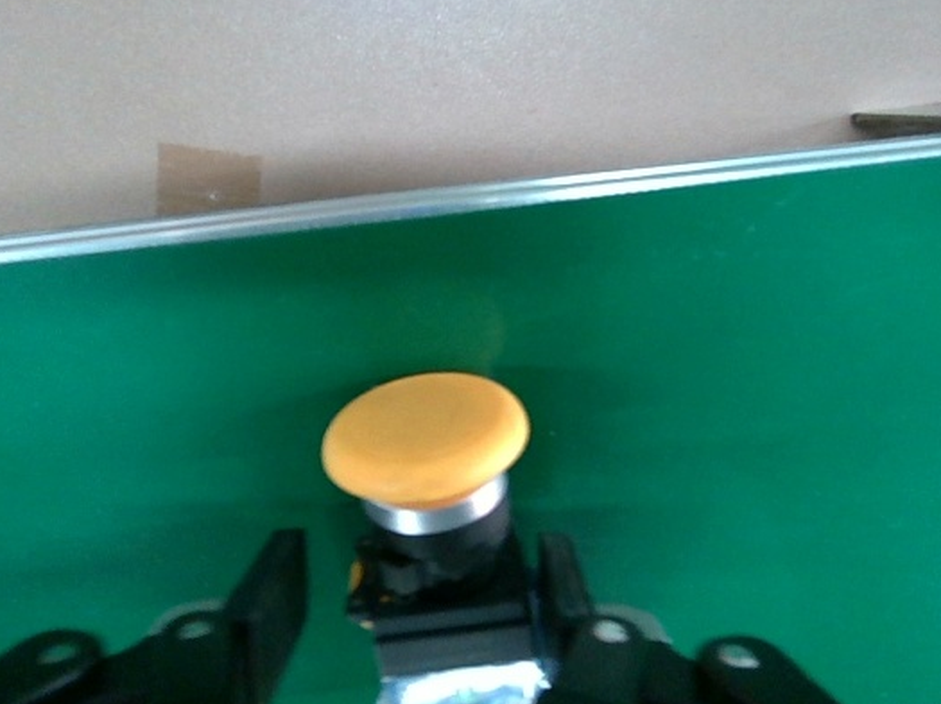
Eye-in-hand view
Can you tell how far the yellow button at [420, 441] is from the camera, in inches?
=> Around 5.1 in.
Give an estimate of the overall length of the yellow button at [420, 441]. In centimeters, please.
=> Around 3.9 cm.
